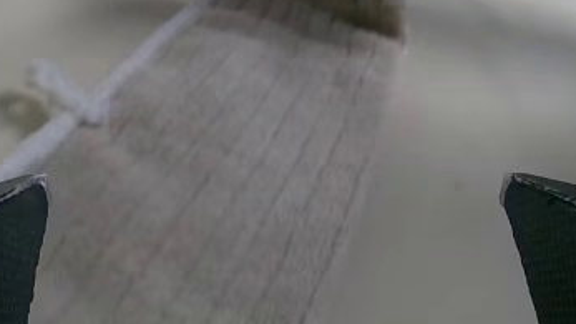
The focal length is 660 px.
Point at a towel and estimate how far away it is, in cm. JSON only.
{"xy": [249, 286], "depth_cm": 19.0}
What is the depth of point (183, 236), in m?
0.199
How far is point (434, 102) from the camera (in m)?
0.307
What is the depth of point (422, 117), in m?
0.294
